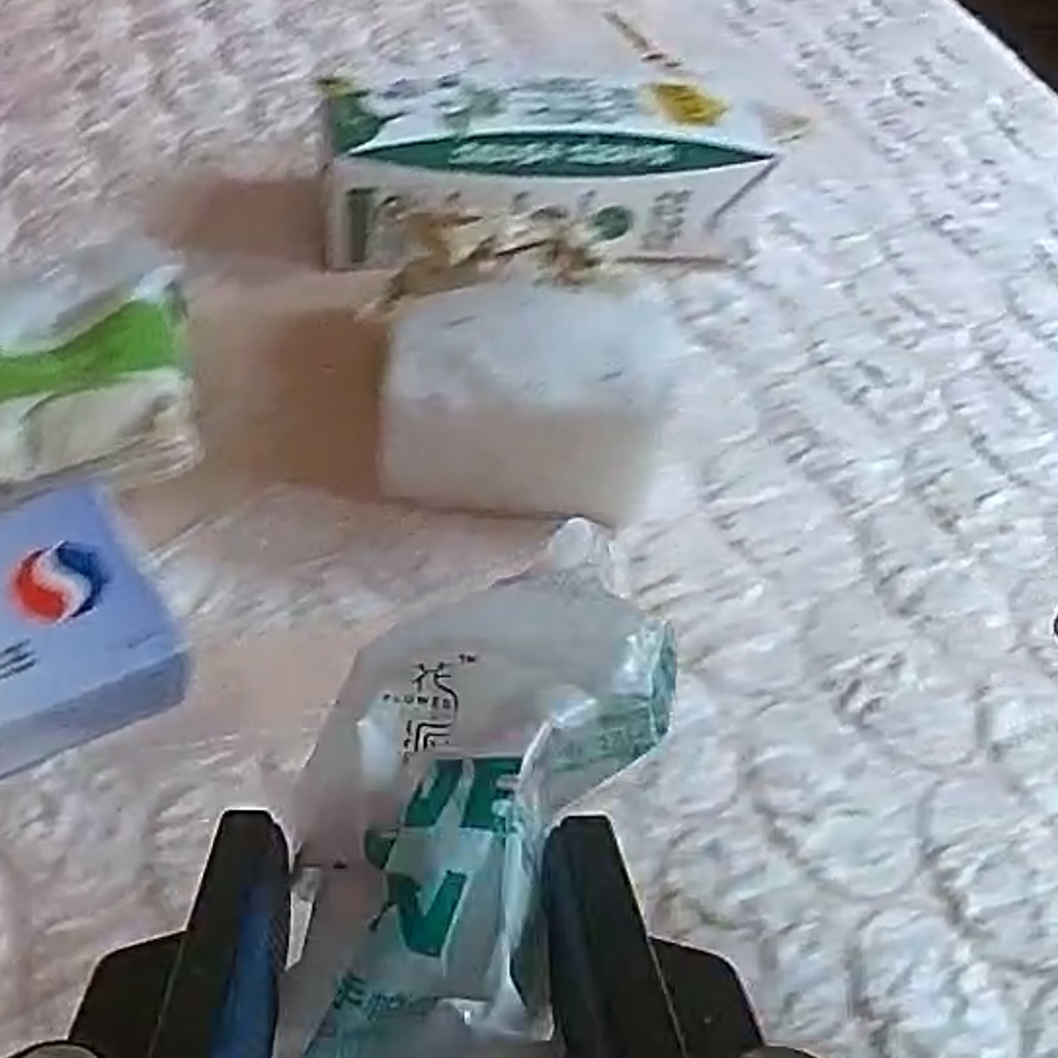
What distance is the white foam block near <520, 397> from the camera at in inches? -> 9.0
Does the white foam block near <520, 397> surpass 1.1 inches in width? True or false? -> True.
